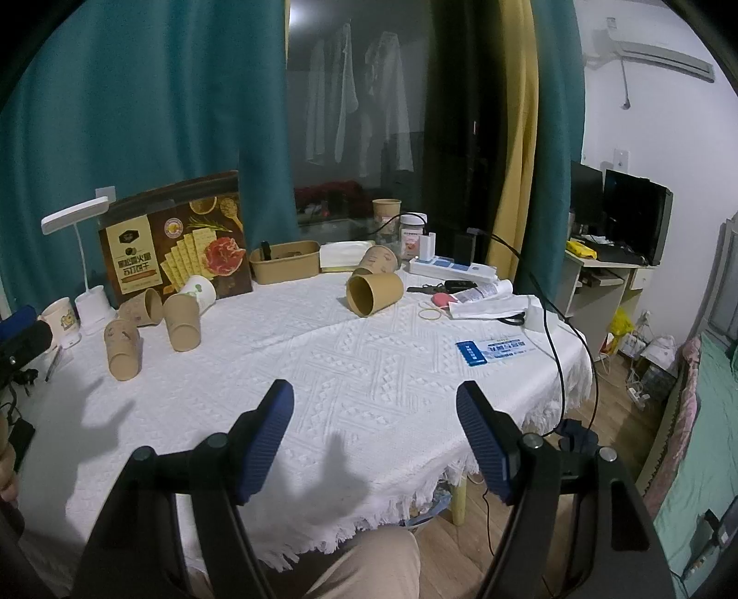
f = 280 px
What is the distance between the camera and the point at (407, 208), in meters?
1.333 meters
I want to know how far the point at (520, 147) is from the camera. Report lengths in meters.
0.751 meters
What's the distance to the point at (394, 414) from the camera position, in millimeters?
293 millimeters
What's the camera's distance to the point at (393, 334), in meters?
0.426 meters
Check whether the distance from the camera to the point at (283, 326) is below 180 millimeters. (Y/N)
N
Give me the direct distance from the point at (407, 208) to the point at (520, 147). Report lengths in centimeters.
67.2 centimeters
